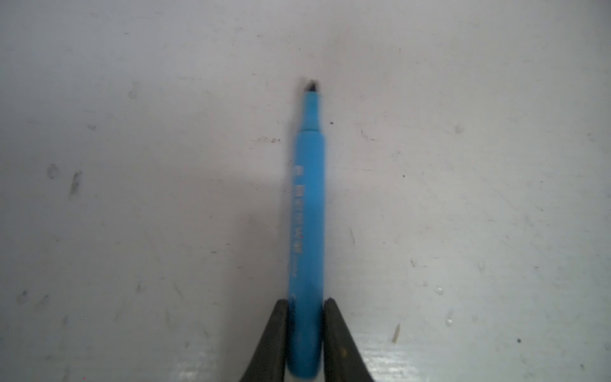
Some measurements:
<question>Which is the more faraway one, the spot at pixel (457,169) or the spot at pixel (90,222)? Return JSON.</question>
<answer>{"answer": "spot at pixel (457,169)"}</answer>
<question>Estimate the distance from the camera to the spot at pixel (145,330). (Unit: cm) Return JSON.</question>
<answer>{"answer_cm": 8.9}</answer>
<question>What's the spatial distance between the spot at pixel (399,205) and the spot at pixel (238,24) in cm? Return JSON.</question>
<answer>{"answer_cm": 11.8}</answer>
<question>How far from the spot at pixel (145,330) is the spot at pixel (158,77) in cm? Return JSON.</question>
<answer>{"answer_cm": 10.4}</answer>
<question>how far is the spot at pixel (90,222) from the spot at pixel (457,169) in real life
(Unit: cm) Return JSON.</question>
<answer>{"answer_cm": 17.5}</answer>
<question>Compute the depth of the spot at pixel (238,24) in camera coordinates. (Unit: cm) Return JSON.</question>
<answer>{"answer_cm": 10.9}</answer>
<question>Say whether the spot at pixel (158,77) is located less than 6 cm from the camera that shot this. Return JSON.</question>
<answer>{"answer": false}</answer>
